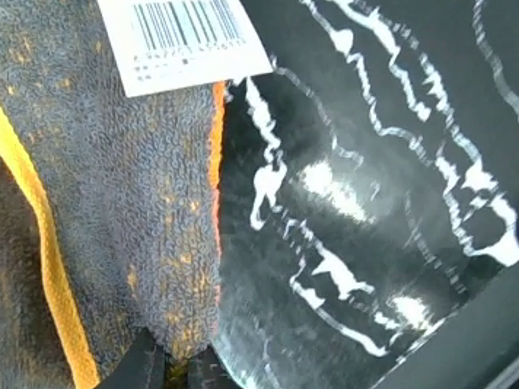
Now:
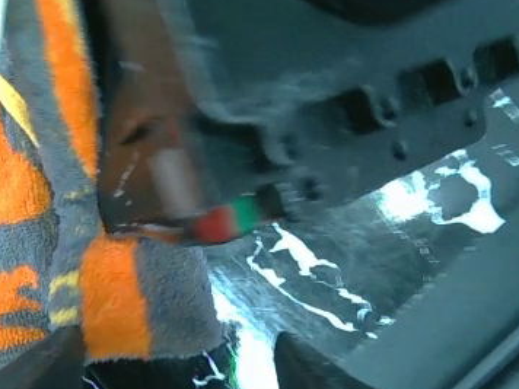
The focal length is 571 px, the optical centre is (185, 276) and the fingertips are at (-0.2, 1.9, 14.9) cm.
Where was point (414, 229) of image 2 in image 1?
[447, 258]
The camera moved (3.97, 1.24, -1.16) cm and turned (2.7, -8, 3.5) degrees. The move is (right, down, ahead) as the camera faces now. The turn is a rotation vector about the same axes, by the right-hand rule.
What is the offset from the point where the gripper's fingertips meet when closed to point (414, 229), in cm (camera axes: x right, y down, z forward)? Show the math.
In image 1: (447, 258)
Lens distortion: small
With the camera's turn undone = (447, 258) rotated by (-2.7, 8, -3.5) degrees = (550, 265)
Parallax in x = 550 − 414 = 136 px
Pixels from centre = 550 − 185 = 365 px
Depth = (focal length × move right − pixels from centre × move ahead) ÷ parallax = (571 × 3.97 − 365 × (-1.16)) ÷ 136 = (2266.87 − (-423.4)) ÷ 136 = 2690.27 ÷ 136 = 19.8 cm
Right of the camera = (x − centre x) × depth ÷ focal length = (414 − 185) × 19.8 ÷ 571 = 7.9 cm
Down from the camera = (y − centre y) × depth ÷ focal length = (229 − 276) × 19.8 ÷ 571 = -1.6 cm
Offset = (right, down, depth) − fingertips = (7.9, -1.6, 19.8) − (-0.2, 1.9, 14.9) = (8.1, -3.5, 4.9) cm
If I closed now, would that point be between the fingertips? no
